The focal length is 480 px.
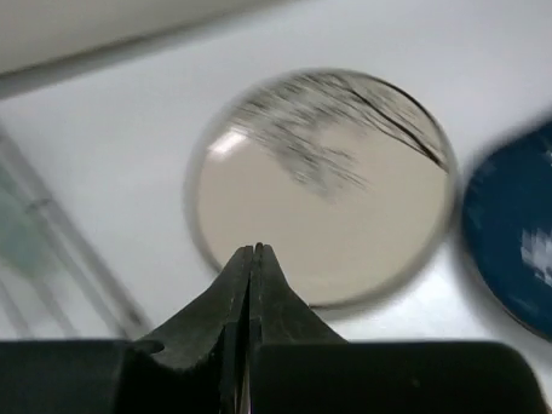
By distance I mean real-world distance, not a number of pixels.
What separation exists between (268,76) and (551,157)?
0.257 meters

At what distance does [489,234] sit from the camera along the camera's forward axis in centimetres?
32.9

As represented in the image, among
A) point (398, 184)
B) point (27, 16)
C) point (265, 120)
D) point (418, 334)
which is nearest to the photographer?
point (418, 334)

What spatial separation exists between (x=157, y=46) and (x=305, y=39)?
0.542 ft

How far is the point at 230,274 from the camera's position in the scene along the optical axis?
11.8cm

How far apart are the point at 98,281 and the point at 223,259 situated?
0.113 metres

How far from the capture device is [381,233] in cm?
37.1

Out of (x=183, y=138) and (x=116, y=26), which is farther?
(x=116, y=26)

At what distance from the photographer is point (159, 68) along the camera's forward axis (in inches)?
19.78

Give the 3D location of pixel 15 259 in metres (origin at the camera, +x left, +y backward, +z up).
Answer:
(0.203, -0.370, -0.041)

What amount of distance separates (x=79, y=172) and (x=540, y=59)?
43.4 centimetres

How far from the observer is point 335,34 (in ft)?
1.552

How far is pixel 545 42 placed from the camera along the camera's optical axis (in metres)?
0.420

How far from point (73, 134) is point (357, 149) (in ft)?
0.946

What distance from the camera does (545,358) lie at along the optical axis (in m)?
0.316

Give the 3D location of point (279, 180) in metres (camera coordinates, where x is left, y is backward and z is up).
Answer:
(-0.002, -0.403, 0.022)

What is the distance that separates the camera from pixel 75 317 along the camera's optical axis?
0.393 m

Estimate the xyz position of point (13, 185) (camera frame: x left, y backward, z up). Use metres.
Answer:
(0.260, -0.468, 0.021)

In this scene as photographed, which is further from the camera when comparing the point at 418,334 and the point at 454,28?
the point at 454,28

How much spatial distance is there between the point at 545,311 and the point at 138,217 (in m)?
0.320

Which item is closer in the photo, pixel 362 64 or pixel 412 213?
pixel 412 213

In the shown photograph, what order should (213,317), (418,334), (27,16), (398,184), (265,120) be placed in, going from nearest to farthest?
1. (213,317)
2. (418,334)
3. (398,184)
4. (265,120)
5. (27,16)

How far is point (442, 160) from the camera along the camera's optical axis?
0.373m
